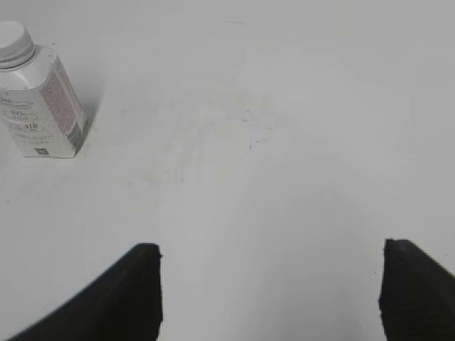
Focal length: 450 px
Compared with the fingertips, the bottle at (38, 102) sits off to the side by twenty centimetres to the left.
